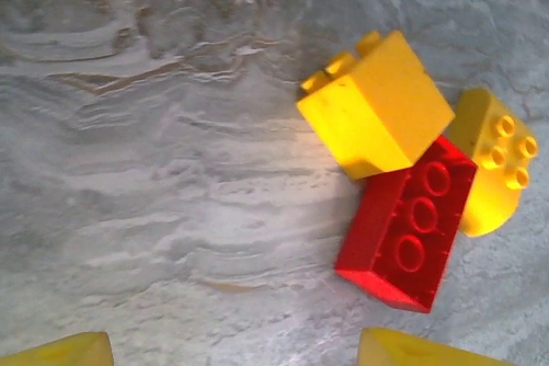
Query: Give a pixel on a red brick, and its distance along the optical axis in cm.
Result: (x=408, y=219), 15.5 cm
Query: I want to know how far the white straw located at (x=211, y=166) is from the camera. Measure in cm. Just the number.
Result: Not found
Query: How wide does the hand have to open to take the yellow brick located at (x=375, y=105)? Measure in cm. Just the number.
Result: 4.3
